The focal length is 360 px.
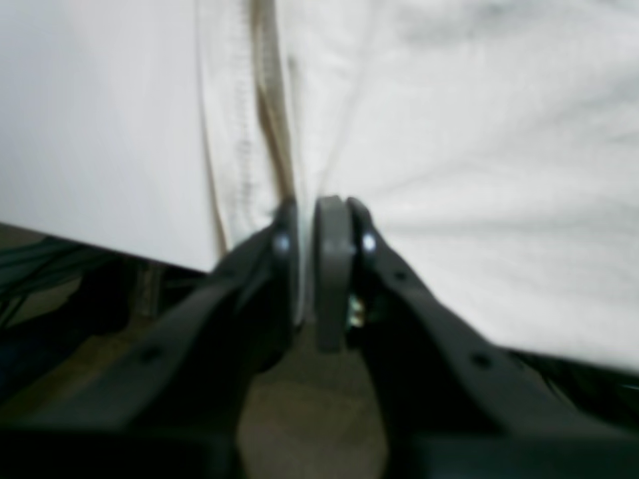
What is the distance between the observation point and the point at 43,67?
0.120m

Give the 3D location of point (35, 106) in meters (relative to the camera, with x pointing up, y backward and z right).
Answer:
(0.046, -0.123, -0.098)

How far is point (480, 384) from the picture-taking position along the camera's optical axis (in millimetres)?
59

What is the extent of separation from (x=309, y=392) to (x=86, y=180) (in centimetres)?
87.6

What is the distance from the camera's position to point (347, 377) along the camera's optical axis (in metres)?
0.883

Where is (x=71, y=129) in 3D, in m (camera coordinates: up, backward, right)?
(0.038, -0.123, -0.085)

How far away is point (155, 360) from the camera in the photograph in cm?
6.1

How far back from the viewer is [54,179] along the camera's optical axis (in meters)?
0.125

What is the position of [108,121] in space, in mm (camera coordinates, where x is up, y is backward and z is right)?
(40, -122, -72)

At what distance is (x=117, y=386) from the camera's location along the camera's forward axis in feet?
0.182

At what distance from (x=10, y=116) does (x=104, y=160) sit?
38 millimetres

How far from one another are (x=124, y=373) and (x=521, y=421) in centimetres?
6.2

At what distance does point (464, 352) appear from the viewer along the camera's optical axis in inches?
2.58

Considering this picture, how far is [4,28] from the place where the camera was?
4.73 inches

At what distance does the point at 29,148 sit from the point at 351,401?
35.17 inches

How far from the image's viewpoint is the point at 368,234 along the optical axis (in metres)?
0.097
